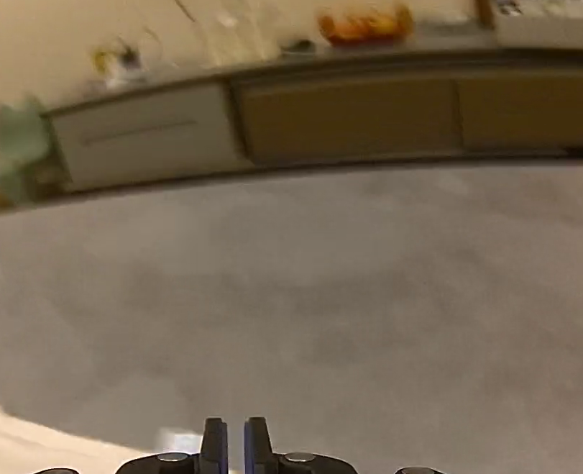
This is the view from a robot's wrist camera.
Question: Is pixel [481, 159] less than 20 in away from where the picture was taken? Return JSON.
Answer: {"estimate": false}

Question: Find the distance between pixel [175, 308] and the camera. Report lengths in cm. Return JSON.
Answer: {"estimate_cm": 37.9}

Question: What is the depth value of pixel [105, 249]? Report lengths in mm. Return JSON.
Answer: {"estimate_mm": 487}

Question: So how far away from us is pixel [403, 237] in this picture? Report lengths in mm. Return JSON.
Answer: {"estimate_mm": 416}

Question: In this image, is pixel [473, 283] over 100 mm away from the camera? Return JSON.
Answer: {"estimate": true}

